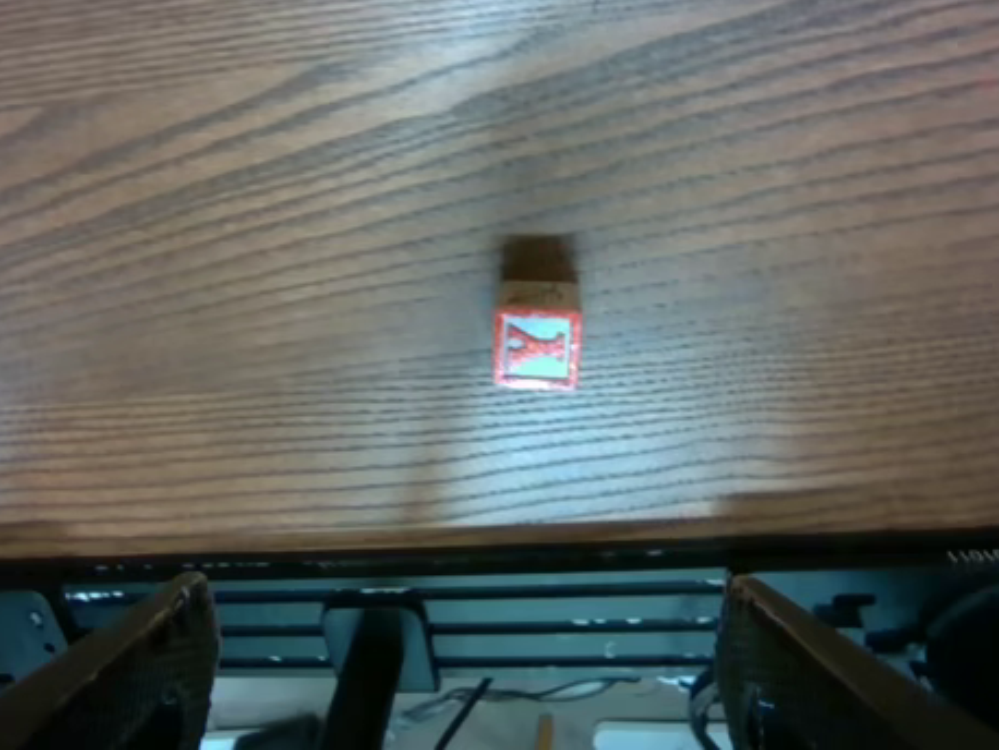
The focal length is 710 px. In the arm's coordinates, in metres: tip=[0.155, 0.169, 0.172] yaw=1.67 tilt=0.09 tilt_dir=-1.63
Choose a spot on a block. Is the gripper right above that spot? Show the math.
Block: pixel (539, 336)
Going straight down, the gripper lands at: (509, 250)
Error right in the picture ~ 0.013 m
Error up in the picture ~ -0.021 m
Picture right, in the arm's axes = (cos(yaw), sin(yaw)) = (cos(1.67), sin(1.67)) = (-0.099, 0.995)
Picture up, in the arm's axes = (-sin(yaw), cos(yaw)) = (-0.995, -0.099)
Move = error right * picture right + error up * picture up = 0.013 * (-0.099, 0.995) + (-0.021) * (-0.995, -0.099) = (0.020, 0.015) m
Goal = tip + move = (0.155, 0.169) + (0.020, 0.015) = (0.175, 0.184) m
Length of the move = sqrt(0.020**2 + 0.015**2) = 0.025 m
Lined up (within 0.02 m)? 0.025 >= 0.02, so no
